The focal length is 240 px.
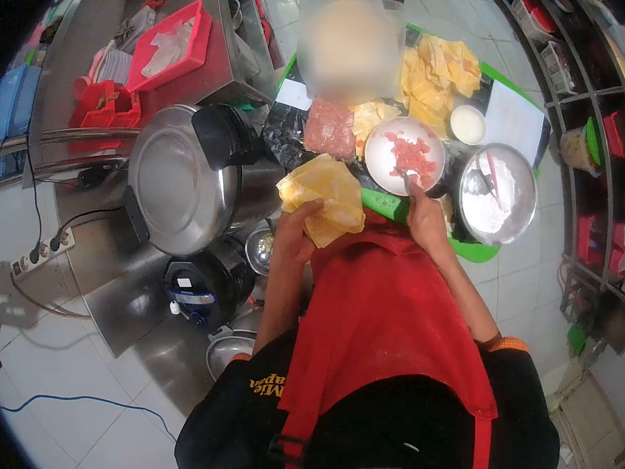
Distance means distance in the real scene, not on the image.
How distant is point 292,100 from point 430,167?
359 millimetres

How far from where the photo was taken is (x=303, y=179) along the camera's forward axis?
39.7 centimetres

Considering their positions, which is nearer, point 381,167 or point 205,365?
point 381,167

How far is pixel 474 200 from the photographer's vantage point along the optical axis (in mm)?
476

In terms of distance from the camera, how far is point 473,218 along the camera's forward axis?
466mm

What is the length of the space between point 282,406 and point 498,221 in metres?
0.585

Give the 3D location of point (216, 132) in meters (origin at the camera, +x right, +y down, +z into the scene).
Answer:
(-0.191, -0.201, 0.415)

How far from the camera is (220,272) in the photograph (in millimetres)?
703

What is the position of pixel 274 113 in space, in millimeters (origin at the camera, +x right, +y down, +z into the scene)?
(-97, -295, 530)

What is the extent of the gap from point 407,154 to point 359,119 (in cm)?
13.2

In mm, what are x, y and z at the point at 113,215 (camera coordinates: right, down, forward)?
(-734, -79, 653)

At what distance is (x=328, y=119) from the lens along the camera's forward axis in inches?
19.77

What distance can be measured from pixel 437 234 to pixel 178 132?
564 millimetres

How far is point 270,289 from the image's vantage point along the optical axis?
15.37 inches

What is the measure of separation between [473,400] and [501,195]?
50.3 cm

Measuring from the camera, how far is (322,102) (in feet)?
1.645

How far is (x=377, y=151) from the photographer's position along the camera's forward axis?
0.491 meters

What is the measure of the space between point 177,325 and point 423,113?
101.1 cm

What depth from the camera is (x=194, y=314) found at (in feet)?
2.366
